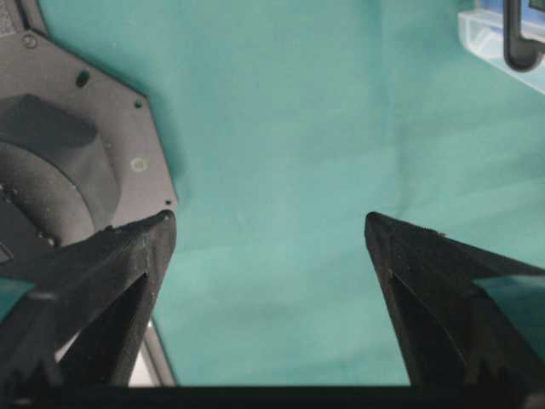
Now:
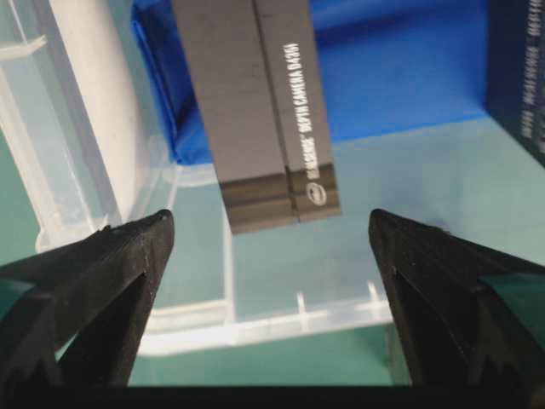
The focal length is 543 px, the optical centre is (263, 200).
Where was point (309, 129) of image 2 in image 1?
out of view
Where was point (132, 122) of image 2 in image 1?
out of view
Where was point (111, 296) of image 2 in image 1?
on the gripper
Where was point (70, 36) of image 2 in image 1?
out of view
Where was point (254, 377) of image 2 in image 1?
hidden
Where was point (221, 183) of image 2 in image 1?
out of view
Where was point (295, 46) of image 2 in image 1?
out of view
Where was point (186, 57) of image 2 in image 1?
out of view
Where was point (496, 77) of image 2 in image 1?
out of view
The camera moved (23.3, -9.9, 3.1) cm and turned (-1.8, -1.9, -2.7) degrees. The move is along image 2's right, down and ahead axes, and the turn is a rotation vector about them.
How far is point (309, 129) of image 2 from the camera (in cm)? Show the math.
Match in image 1: out of view, so can't triangulate
Estimated depth ≈ 23.6 cm
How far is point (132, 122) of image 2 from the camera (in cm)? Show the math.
Match in image 1: out of view, so can't triangulate
Estimated depth ≈ 26.0 cm
